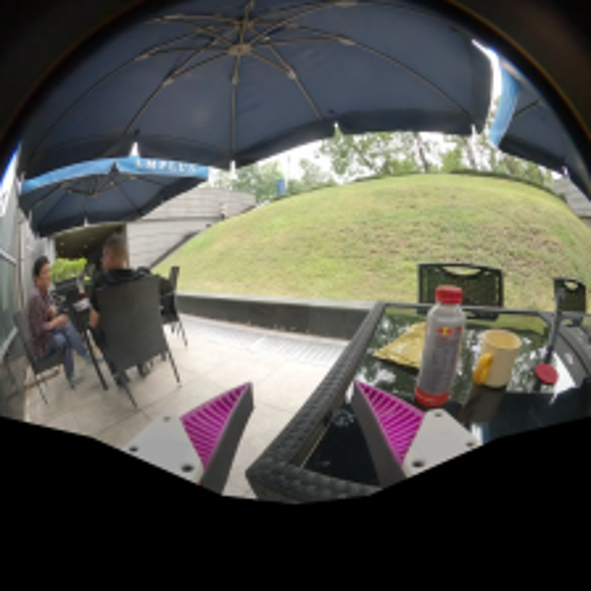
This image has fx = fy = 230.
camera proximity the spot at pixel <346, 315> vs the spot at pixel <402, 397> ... spot at pixel <402, 397>
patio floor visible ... yes
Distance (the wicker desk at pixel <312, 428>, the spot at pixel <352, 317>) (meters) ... 1.91
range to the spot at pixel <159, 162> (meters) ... 1.69
